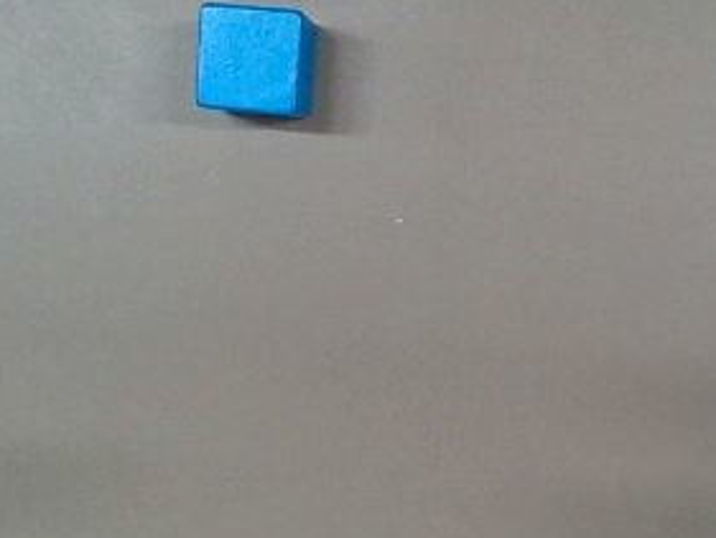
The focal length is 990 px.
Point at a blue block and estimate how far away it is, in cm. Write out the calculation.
Pixel: (256, 52)
Edges: (199, 56), (314, 65)
Span in pixels = √((314 − 199)² + (65 − 56)²) = 115 px
True span ≈ 5.4 cm
Depth = focal length × true span / span in pixels = 990 × 5.4 / 115 = 46.5 cm
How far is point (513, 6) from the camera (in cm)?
51.5
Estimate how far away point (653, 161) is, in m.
0.525
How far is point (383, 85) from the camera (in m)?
0.520
